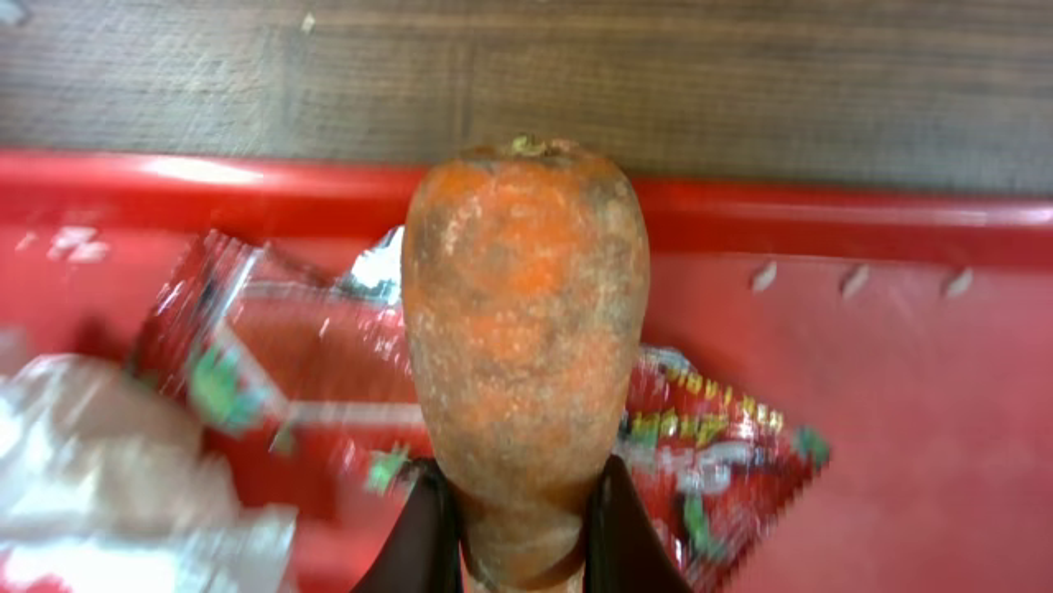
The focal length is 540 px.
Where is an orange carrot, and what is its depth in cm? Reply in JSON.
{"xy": [527, 330], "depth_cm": 6.6}
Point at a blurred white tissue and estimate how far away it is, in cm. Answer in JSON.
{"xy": [91, 470], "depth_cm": 7.7}
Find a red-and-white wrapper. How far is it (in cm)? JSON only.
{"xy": [708, 445], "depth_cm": 11.7}
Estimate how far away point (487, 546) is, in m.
0.083
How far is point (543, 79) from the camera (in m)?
0.106
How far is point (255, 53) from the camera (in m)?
0.103
